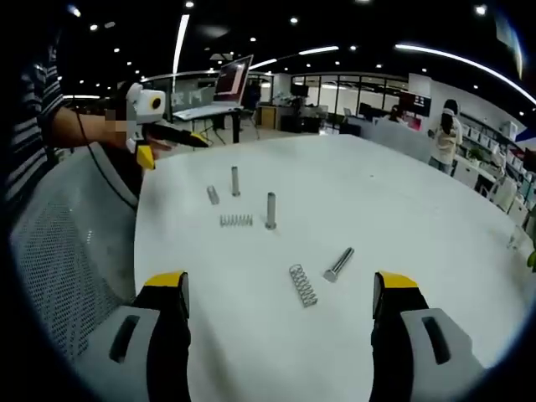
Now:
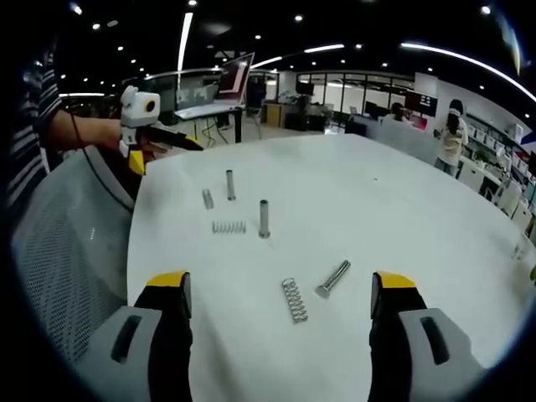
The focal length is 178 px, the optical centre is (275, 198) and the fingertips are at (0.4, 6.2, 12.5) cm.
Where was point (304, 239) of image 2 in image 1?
[308, 230]
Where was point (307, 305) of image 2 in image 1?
[316, 288]
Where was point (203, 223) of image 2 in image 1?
[209, 217]
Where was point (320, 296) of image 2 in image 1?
[327, 279]
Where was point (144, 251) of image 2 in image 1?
[151, 247]
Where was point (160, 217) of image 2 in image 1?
[165, 214]
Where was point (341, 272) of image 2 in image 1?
[346, 258]
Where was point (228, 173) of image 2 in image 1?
[233, 170]
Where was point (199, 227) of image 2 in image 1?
[206, 221]
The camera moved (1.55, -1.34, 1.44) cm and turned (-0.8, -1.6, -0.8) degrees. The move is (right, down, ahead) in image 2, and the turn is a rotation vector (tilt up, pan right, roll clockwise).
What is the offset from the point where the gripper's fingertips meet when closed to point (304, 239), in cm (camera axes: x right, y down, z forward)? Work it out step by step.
Same point in image 1: (308, 230)
Lens distortion: small
Without the rotation = (308, 230) rotated by (0.8, 1.6, 0.8) degrees = (313, 228)
Shift in y = 228 − 239 = -11 px
Pixels from centre = 228 − 198 = 30 px
Depth = (focal length × move down − pixels from centre × move ahead) / shift = (178 × (-1.34) − 30 × 1.44) / (-11) = (-238.52 − 43.2) / (-11) = -281.72 / (-11) = 25.6 cm
Right of the camera ≈ 4.3 cm
Down from the camera ≈ 6.1 cm
From the fingertips = (right, down, depth) − fingertips = (4.3, 6.1, 25.6) − (0.4, 6.2, 12.5) = (3.9, -0.1, 13.1) cm
Would closing now pinch that exact spot? no
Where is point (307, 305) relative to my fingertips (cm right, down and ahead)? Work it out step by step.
Same point in image 1: (316, 288)
Lens distortion: too large to triangulate
Depth by eye ≈ 16.4 cm
Right of the camera ≈ 3.4 cm
Down from the camera ≈ 11.5 cm
From the fingertips = (right, down, depth) − fingertips = (3.4, 11.5, 16.4) − (0.4, 6.2, 12.5) = (3.0, 5.3, 3.9) cm
Would closing now pinch that exact spot? no
